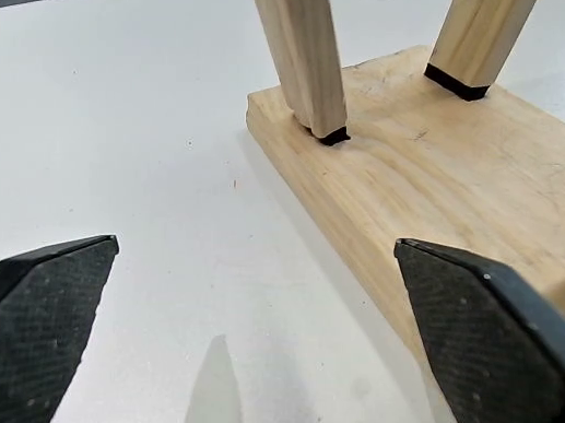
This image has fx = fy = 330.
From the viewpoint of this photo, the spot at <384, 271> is 132 millimetres away.
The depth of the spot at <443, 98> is 203 millimetres.
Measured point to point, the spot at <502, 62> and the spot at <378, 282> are 141 millimetres apart.
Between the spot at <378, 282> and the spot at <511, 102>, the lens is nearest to the spot at <378, 282>.
